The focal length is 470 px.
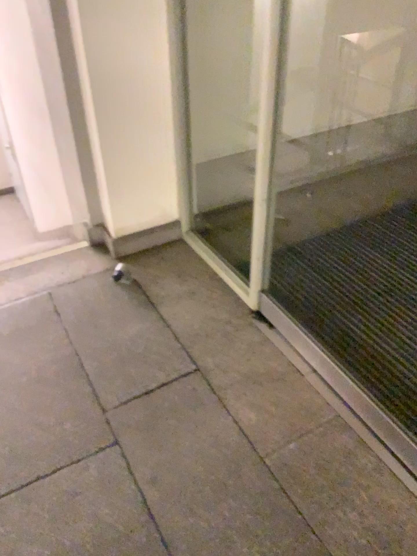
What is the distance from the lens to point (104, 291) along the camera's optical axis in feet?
6.87

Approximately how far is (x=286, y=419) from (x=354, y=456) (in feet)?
0.75

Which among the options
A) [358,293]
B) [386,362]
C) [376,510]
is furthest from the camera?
[358,293]

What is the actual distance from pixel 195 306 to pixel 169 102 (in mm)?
867

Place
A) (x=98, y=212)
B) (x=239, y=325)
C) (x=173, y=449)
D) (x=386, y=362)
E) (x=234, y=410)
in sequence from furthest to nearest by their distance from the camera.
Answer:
(x=98, y=212), (x=239, y=325), (x=386, y=362), (x=234, y=410), (x=173, y=449)

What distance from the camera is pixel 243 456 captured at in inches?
55.7

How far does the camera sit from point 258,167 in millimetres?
1534

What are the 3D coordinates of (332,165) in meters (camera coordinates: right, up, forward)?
(0.75, 0.65, 2.82)

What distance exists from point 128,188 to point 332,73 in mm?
1283

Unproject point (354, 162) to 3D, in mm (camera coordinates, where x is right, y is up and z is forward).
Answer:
(914, 681, 2908)

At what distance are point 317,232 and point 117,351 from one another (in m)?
1.25

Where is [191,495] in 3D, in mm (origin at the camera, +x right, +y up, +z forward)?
(-47, -631, 1317)

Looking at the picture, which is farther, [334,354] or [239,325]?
[239,325]

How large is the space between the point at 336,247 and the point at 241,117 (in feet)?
2.64

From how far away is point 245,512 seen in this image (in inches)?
50.2

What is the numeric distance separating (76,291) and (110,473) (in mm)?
944

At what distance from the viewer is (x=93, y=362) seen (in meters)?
1.73

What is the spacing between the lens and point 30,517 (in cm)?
128

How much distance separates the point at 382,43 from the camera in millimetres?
2518

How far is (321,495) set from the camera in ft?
4.31

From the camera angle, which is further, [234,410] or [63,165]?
[63,165]

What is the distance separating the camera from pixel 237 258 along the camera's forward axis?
2189 millimetres
